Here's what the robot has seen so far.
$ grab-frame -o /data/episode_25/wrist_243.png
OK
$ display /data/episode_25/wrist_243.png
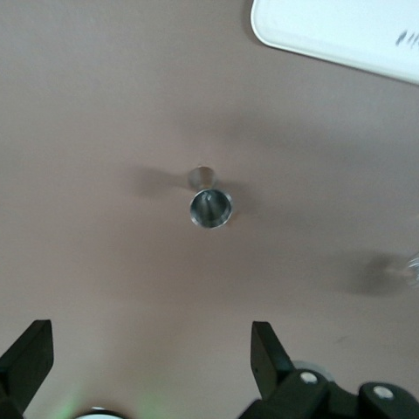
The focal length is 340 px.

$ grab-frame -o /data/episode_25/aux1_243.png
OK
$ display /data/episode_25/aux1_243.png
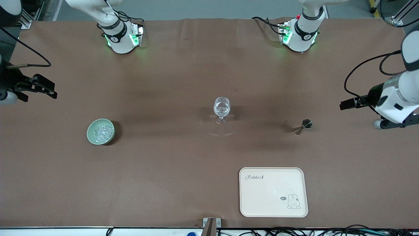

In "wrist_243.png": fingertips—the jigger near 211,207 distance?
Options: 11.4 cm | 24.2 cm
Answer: 24.2 cm
